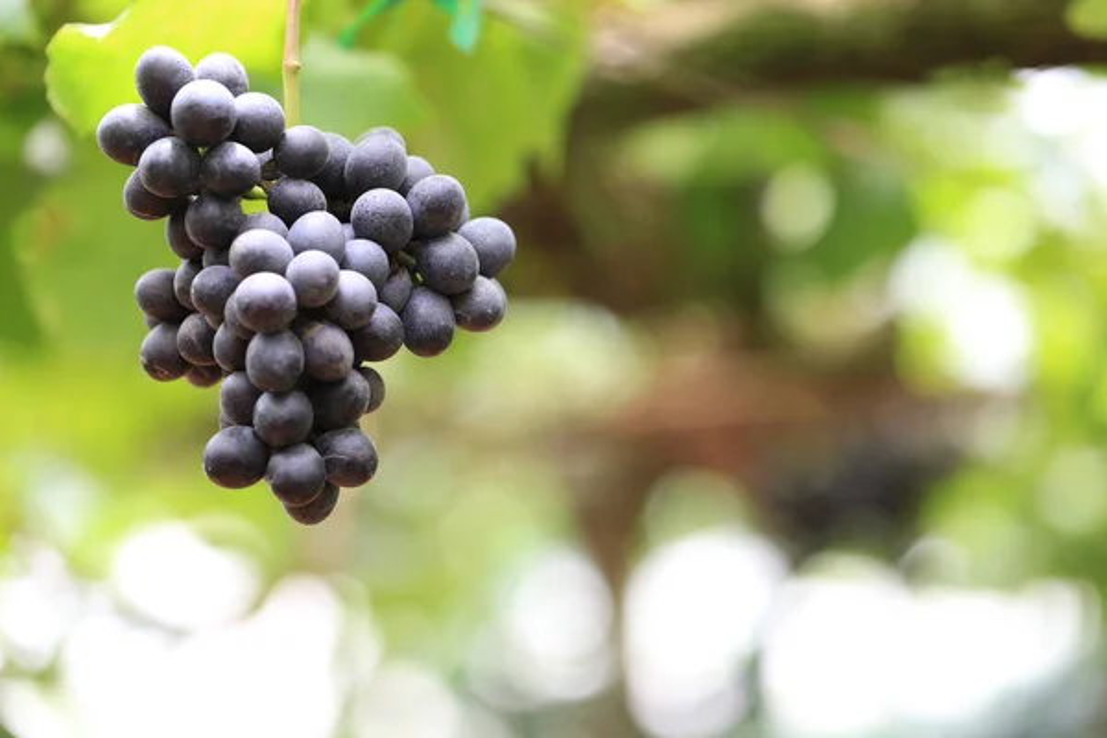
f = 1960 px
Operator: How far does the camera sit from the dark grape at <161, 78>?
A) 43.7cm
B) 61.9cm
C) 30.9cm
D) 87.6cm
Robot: B) 61.9cm
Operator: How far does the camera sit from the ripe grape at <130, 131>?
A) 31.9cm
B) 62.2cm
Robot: B) 62.2cm
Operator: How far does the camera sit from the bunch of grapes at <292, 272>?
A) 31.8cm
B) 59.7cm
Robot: B) 59.7cm
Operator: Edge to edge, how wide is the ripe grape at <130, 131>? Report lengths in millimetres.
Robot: 19mm
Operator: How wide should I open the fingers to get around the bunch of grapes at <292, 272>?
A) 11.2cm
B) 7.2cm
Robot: A) 11.2cm
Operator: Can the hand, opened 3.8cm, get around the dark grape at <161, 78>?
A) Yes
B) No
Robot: A) Yes
